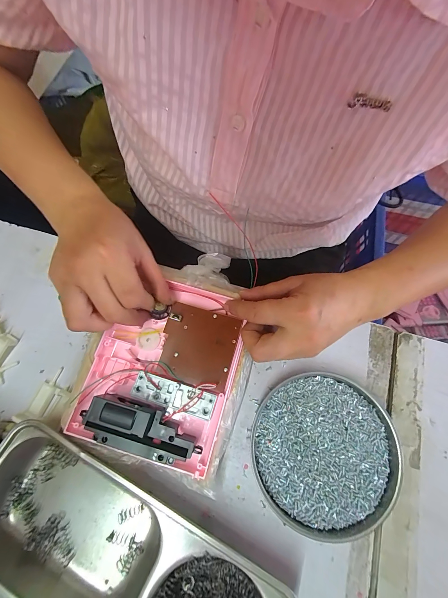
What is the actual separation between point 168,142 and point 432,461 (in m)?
0.385

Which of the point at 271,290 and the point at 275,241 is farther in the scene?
the point at 275,241

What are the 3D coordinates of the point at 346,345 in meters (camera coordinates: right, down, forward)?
(0.140, 0.054, 0.303)

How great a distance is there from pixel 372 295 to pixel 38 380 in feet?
1.166

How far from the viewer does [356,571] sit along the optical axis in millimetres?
236

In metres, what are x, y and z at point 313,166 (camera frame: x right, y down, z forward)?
(0.076, -0.112, 0.223)

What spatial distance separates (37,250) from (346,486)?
43.3 centimetres

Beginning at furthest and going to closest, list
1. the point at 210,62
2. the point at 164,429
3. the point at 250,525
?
the point at 250,525
the point at 164,429
the point at 210,62

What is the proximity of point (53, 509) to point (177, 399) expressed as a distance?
15.8cm

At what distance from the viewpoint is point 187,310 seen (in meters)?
0.273

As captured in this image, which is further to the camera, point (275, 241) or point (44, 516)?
point (275, 241)

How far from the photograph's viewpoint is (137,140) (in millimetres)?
253

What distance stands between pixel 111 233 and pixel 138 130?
0.107 m

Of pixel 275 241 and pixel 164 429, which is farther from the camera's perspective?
pixel 275 241

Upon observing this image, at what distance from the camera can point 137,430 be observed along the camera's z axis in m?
0.211

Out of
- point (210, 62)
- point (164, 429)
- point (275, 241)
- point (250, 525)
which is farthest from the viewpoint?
point (275, 241)

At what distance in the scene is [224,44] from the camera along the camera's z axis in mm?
172

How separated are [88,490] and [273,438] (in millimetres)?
186

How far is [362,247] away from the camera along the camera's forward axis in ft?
2.077

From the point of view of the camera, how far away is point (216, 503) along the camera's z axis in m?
0.254

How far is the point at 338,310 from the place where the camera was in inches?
9.45

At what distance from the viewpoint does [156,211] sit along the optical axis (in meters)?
0.355

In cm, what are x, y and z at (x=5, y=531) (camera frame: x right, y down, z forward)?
(-19.6, 20.9, 23.7)
